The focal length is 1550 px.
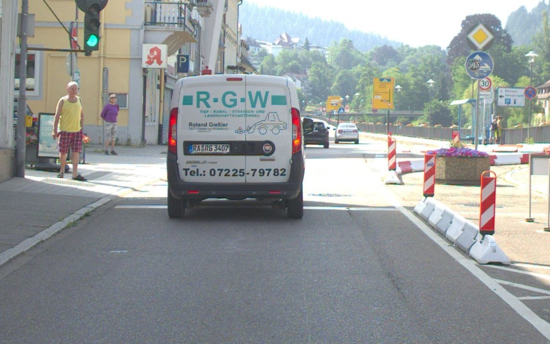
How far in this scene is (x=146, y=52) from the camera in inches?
2059

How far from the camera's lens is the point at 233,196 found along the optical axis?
19.1 meters

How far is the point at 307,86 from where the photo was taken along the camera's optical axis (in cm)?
1919

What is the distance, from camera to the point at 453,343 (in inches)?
392

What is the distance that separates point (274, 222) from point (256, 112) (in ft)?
4.52

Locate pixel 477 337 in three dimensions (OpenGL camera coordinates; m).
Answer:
(1.33, -1.07, -10.16)

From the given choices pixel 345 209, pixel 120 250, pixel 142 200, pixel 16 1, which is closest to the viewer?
pixel 120 250

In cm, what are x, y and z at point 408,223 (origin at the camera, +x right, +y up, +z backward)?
(166, -64, -1926)

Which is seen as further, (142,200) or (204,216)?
(142,200)

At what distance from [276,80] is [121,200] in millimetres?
4779

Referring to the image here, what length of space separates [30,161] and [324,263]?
12940 millimetres

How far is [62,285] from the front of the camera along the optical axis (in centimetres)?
1271

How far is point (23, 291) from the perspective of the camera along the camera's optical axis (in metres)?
12.3

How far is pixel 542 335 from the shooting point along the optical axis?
410 inches

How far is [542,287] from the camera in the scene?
42.8 ft

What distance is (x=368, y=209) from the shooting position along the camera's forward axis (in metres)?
21.8

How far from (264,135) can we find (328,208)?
9.52 ft

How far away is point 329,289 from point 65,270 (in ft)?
8.62

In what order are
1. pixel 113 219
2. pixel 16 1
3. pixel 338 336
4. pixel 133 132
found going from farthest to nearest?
1. pixel 133 132
2. pixel 16 1
3. pixel 113 219
4. pixel 338 336

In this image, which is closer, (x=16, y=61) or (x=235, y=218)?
(x=235, y=218)

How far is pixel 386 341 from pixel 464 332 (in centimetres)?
74

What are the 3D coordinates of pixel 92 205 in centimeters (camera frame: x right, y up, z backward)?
(-252, -46, -2134)

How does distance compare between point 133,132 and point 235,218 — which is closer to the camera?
point 235,218
